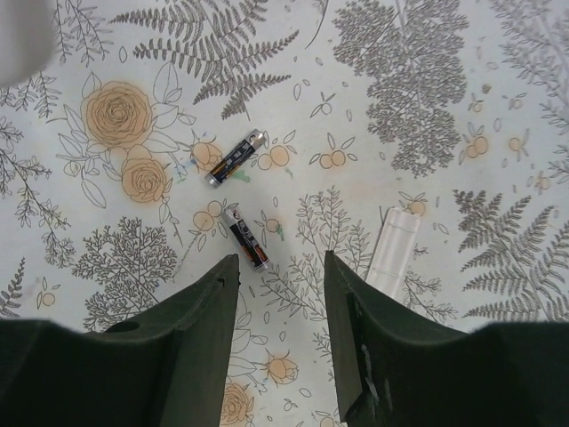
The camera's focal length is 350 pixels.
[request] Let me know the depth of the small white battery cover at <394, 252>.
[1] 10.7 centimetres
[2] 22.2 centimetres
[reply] 2
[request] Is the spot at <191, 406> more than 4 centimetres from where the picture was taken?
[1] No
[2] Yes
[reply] 2
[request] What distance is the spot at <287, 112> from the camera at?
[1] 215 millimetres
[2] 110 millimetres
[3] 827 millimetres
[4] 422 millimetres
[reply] 1
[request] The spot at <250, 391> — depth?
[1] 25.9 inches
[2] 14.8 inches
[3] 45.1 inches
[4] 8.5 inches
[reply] 4
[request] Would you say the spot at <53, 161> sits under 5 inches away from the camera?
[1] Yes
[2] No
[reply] 2
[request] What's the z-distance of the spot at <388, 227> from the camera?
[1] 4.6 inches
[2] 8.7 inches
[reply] 2
